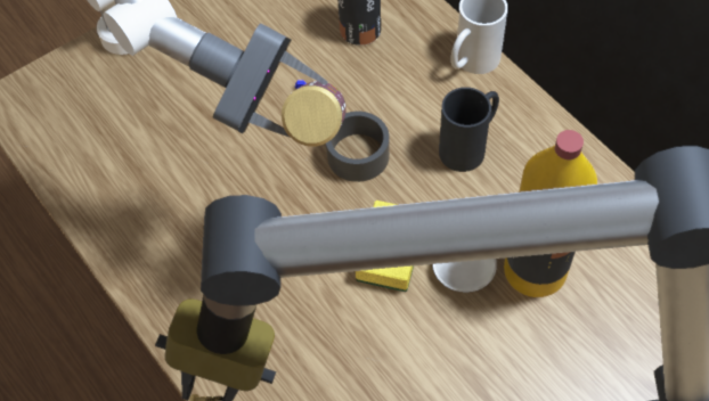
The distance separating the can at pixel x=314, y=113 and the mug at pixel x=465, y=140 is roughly 35.9 cm.
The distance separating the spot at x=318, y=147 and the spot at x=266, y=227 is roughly 69.2 cm.
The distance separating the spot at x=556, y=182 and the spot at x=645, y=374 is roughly 32.6 cm.
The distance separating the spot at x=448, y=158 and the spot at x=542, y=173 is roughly 31.2 cm.
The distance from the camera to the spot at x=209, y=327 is 86.8 cm.
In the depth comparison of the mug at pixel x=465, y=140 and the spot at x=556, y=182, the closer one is the spot at x=556, y=182.
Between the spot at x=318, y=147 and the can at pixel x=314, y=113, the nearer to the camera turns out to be the can at pixel x=314, y=113.
